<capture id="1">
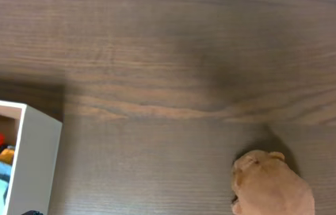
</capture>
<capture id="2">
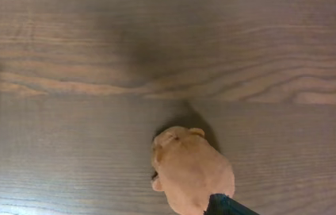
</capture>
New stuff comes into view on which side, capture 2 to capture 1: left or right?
Left
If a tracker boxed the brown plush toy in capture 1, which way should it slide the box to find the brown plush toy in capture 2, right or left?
Left
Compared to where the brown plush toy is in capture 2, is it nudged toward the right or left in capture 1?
Right
